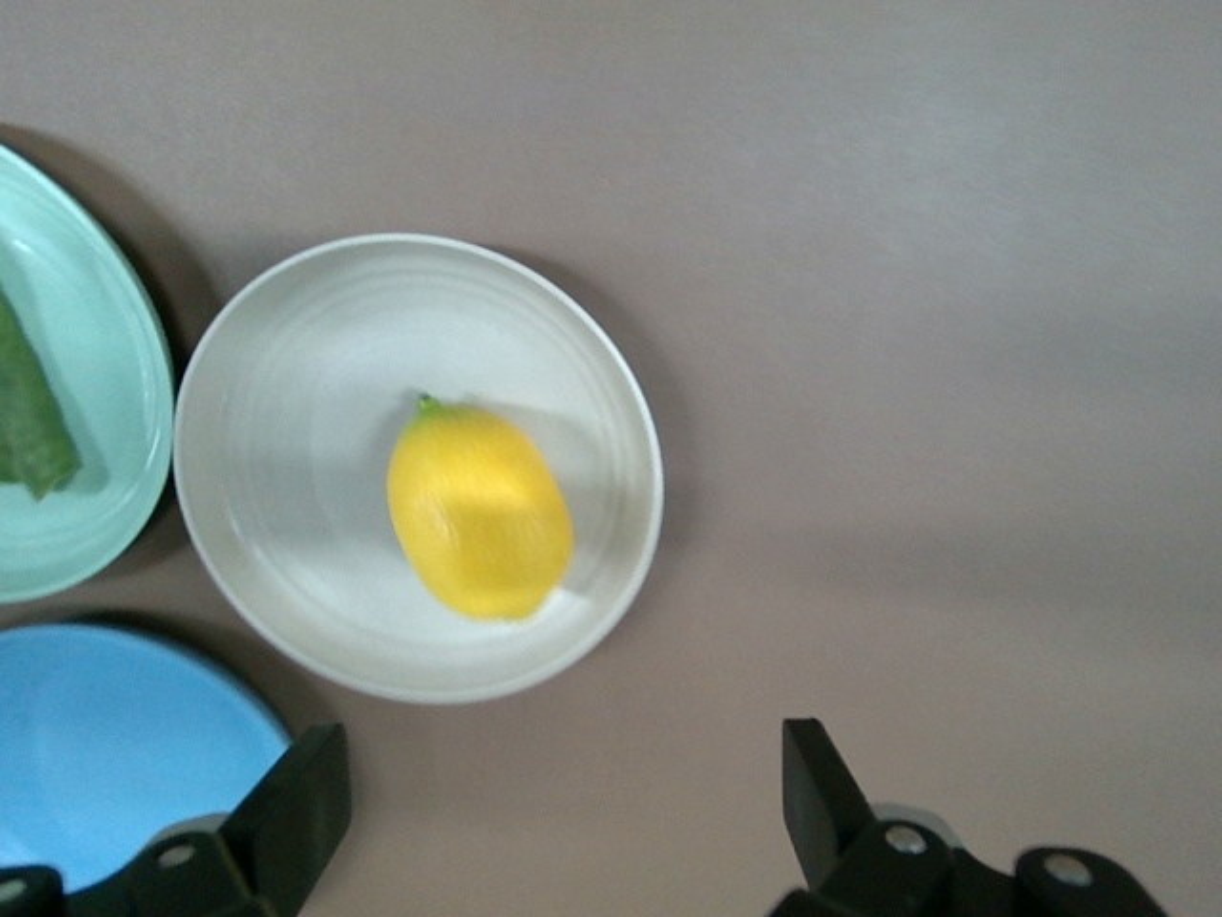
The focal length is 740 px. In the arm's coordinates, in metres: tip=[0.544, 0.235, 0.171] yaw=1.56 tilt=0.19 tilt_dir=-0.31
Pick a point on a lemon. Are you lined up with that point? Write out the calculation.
Lemon: at (480, 509)
Spot straight below the gripper: (606, 499)
Error right in the image ≈ -0.040 m
Error up in the image ≈ 0.015 m
Image right, in the arm's axes = (cos(yaw), sin(yaw)) = (cos(1.56), sin(1.56)) = (0.011, 1.000)
Image up, in the arm's axes = (-sin(yaw), cos(yaw)) = (-1.000, 0.011)
Move = error right × image right + error up × image up = -0.040 × (0.011, 1.000) + 0.015 × (-1.000, 0.011) = (-0.015, -0.040) m
New position = tip + move = (0.544, 0.235) + (-0.015, -0.040) = (0.529, 0.195) m
Distance to move = √((-0.015)² + (-0.040)²) = 0.043 m
Lined up (within 0.02 m)? 0.043 ≥ 0.02, so no
